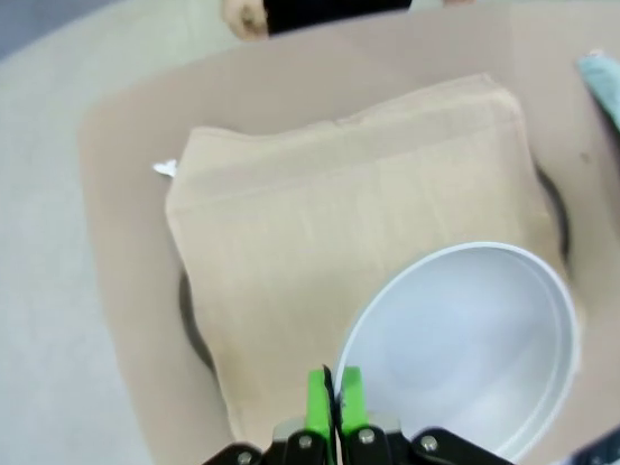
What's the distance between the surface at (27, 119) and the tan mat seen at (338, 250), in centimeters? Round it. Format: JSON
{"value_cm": 140}
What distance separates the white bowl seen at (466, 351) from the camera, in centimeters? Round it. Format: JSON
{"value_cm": 17}
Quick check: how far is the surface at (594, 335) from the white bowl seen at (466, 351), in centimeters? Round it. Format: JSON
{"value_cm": 43}
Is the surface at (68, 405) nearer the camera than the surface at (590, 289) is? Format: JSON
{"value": false}
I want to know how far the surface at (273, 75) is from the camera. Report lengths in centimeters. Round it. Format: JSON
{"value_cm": 44}
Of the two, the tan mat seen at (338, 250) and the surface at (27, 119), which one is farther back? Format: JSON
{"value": "surface at (27, 119)"}
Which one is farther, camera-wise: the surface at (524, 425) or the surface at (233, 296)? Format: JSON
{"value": "surface at (233, 296)"}
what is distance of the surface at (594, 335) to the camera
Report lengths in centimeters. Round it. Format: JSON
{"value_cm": 44}
